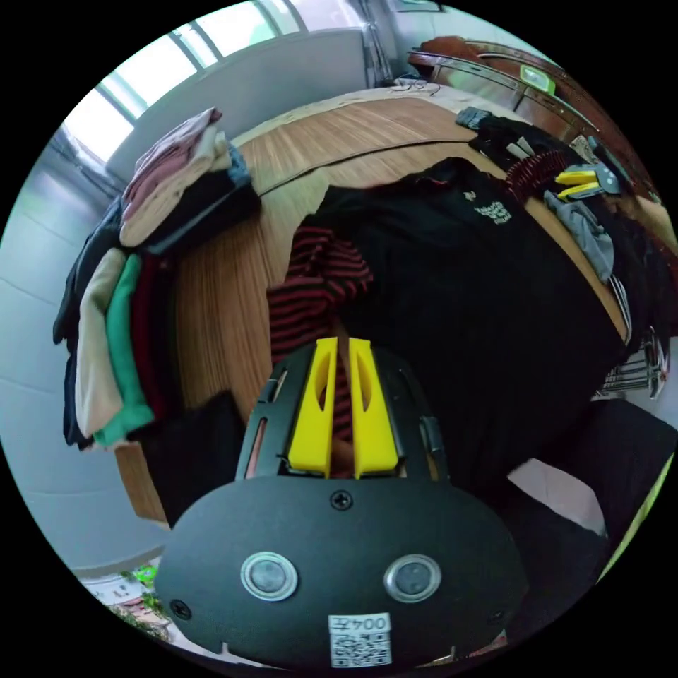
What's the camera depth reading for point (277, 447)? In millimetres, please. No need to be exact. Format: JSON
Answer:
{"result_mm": 63}
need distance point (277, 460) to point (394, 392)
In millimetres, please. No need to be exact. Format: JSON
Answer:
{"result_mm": 56}
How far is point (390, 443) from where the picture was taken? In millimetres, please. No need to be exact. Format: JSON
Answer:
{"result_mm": 68}
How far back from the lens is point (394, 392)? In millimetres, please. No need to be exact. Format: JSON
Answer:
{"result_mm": 87}
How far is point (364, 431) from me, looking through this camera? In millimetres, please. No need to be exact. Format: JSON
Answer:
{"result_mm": 72}
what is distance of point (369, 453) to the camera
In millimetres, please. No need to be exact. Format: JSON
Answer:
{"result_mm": 65}
